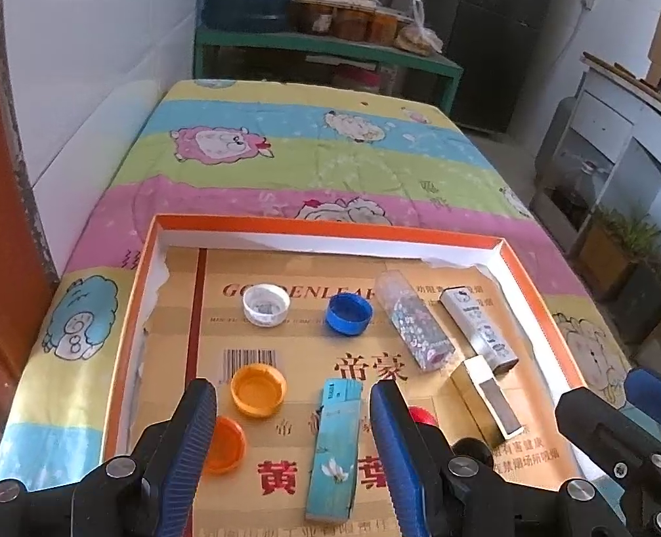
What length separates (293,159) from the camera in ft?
1.473

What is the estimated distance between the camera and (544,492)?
7.0cm

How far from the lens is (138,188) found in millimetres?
358

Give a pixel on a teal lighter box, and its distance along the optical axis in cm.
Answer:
[337, 451], 19.5 cm

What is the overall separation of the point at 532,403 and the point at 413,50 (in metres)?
1.159

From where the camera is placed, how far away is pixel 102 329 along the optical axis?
23.2 centimetres

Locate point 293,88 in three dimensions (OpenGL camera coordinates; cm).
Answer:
(-6.0, 31.2, -65.3)

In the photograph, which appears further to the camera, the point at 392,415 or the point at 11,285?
the point at 11,285

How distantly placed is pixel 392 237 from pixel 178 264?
0.170m

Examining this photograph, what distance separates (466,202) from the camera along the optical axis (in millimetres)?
457

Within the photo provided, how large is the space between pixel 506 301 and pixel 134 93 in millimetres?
487

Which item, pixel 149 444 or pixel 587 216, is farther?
pixel 587 216

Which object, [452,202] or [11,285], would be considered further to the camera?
[452,202]

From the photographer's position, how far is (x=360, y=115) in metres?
0.605

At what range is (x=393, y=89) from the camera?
7.870 feet

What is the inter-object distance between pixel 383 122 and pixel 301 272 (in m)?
0.389

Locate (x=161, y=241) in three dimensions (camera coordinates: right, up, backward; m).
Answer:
(-0.128, 0.021, -0.288)

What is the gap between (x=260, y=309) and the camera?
0.857 feet
